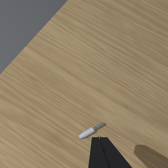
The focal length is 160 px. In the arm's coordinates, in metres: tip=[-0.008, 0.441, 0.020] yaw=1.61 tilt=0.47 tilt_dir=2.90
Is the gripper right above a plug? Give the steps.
Plug: pixel (90, 131)
Going straight down, the gripper lands at: (81, 142)
Error right in the image ~ 0.011 m
Error up in the image ~ 0.014 m
Image right, in the arm's axes = (cos(yaw), sin(yaw)) = (cos(1.61), sin(1.61)) = (-0.039, 0.999)
Image up, in the arm's axes = (-sin(yaw), cos(yaw)) = (-0.999, -0.039)
Move = error right * image right + error up * image up = 0.011 * (-0.039, 0.999) + 0.014 * (-0.999, -0.039) = (-0.014, 0.010) m
Target = tip + move = (-0.008, 0.441) + (-0.014, 0.010) = (-0.022, 0.451) m
Distance to move = sqrt((-0.014)**2 + 0.010**2) = 0.017 m
Lined up (within 0.02 m)? 0.017 < 0.02, so yes
